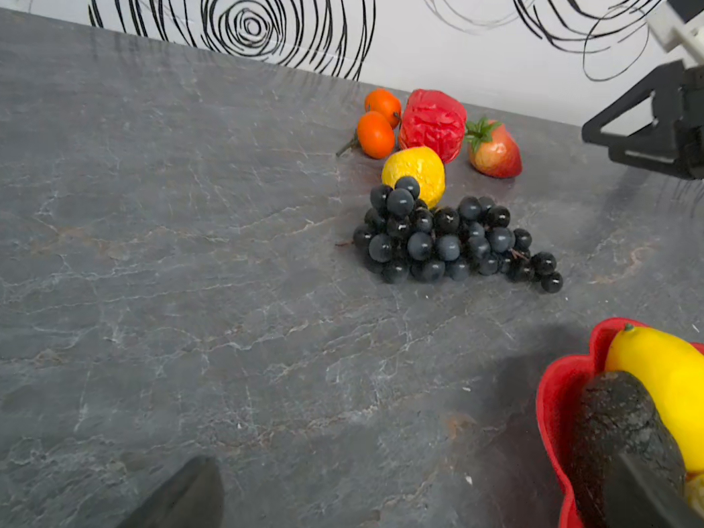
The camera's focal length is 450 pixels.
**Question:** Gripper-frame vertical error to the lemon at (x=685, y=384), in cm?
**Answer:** down: 10.6 centimetres

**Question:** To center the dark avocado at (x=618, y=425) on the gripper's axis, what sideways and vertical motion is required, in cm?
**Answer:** right: 10.2 centimetres, down: 10.2 centimetres

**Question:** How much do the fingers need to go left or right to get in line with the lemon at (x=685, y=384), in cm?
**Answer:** right: 15.3 centimetres

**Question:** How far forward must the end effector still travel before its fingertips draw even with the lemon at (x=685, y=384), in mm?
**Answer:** around 125 millimetres

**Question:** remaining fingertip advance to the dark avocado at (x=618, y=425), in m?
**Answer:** around 0.095 metres

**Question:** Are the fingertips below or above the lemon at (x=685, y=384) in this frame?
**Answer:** below

